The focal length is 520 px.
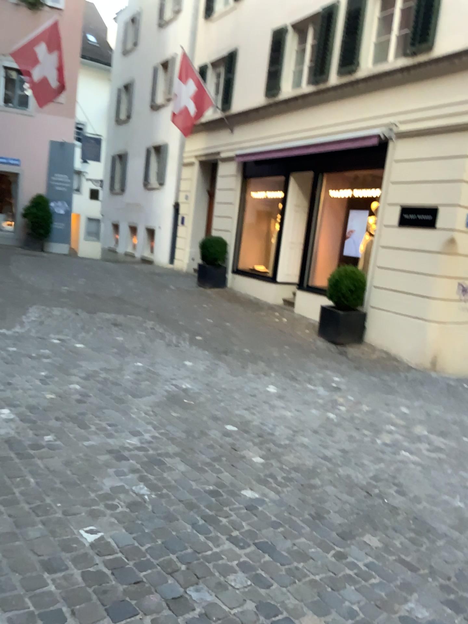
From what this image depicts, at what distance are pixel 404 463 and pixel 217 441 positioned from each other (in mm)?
1469

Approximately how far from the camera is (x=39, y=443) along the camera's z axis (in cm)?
301

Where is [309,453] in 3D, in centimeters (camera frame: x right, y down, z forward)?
(55, 107, 379)

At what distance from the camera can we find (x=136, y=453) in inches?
125

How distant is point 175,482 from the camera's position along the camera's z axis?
288 centimetres

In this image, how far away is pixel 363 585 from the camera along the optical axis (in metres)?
2.28

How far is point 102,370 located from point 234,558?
2854 mm

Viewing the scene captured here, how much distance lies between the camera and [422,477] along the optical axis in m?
3.75

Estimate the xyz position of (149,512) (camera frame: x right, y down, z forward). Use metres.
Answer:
(-0.40, 0.99, 2.50)

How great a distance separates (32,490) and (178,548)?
2.55 ft

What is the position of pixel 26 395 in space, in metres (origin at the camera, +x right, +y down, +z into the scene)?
(-1.49, 0.65, 3.78)

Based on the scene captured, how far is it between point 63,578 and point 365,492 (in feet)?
6.54

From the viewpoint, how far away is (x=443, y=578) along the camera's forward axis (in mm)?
2480

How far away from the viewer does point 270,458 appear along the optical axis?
3.55 m

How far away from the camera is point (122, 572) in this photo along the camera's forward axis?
2020 mm

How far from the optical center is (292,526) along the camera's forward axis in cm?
265
